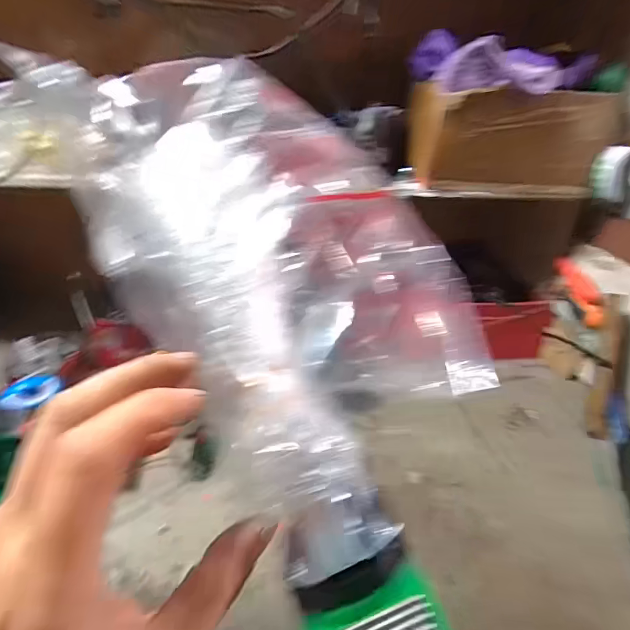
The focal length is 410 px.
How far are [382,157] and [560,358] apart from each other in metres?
0.46

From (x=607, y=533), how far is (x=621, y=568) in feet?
0.13

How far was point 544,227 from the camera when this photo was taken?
709 millimetres

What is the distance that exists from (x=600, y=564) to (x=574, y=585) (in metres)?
0.03

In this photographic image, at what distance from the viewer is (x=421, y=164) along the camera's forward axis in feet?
1.96

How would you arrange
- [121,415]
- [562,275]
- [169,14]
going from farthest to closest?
1. [562,275]
2. [169,14]
3. [121,415]

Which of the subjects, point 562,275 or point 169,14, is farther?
point 562,275

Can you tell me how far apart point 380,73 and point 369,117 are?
29.6 cm

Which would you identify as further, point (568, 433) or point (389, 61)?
point (389, 61)

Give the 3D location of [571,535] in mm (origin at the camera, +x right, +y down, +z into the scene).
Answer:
(281, 242, 449)

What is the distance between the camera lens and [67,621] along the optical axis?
112 mm

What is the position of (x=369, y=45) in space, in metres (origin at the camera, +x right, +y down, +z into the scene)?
(0.102, -0.505, 0.768)

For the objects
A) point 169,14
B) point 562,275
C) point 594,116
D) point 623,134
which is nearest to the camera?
point 169,14

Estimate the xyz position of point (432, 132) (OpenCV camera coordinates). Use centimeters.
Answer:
(16.1, -25.0, 56.1)

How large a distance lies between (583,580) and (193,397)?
0.48m

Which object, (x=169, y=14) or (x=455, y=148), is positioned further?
(x=455, y=148)

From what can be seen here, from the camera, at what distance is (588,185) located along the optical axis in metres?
0.57

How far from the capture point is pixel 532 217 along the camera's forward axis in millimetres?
729

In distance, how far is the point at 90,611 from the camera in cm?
11.6

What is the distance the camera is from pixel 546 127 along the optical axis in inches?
21.57

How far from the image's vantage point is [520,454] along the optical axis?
53.5 cm

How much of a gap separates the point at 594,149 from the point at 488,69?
0.19m

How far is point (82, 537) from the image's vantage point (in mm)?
113
